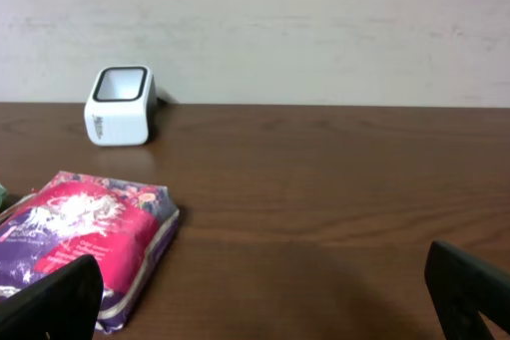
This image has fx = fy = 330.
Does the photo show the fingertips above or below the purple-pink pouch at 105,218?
Below
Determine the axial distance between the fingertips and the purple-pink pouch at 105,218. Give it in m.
Approximately 0.145 m
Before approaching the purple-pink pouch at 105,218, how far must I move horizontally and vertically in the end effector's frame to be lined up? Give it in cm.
12.2 cm to the left, then 8.1 cm down
